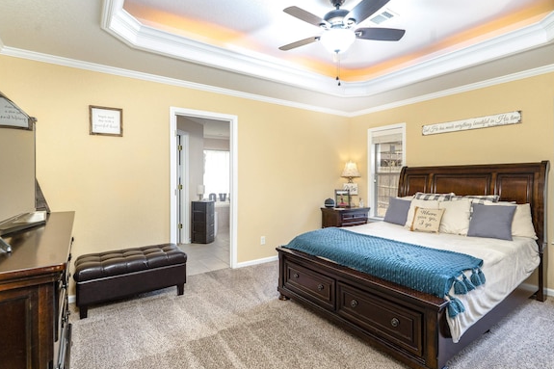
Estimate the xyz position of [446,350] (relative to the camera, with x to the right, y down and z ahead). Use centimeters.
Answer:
(108, 106, 188)

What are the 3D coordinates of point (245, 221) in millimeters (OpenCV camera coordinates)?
(-457, 529, 4317)

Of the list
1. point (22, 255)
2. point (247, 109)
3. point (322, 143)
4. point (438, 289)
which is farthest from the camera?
point (322, 143)

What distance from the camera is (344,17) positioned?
223 centimetres

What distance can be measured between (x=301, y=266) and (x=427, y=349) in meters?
1.30

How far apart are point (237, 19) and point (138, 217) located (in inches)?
96.0

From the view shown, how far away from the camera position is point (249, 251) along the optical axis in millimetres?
4349

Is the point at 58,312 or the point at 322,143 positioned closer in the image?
the point at 58,312

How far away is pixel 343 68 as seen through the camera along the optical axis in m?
4.19

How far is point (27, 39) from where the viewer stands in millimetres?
2680

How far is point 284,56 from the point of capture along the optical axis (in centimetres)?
372

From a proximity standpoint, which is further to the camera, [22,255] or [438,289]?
[438,289]

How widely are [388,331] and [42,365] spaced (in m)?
1.96

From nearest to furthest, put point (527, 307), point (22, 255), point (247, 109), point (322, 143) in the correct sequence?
point (22, 255), point (527, 307), point (247, 109), point (322, 143)

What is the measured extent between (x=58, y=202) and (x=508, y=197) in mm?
4878

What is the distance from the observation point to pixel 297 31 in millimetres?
3051

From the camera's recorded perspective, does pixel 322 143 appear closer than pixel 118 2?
No

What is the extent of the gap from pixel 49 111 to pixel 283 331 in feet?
10.2

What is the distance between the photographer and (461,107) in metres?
3.88

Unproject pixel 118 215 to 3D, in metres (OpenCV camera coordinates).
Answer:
(-1.80, 0.35, 3.42)

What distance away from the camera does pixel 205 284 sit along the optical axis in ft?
11.8

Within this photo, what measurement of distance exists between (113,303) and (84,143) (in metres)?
1.71

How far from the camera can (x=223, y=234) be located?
21.9ft
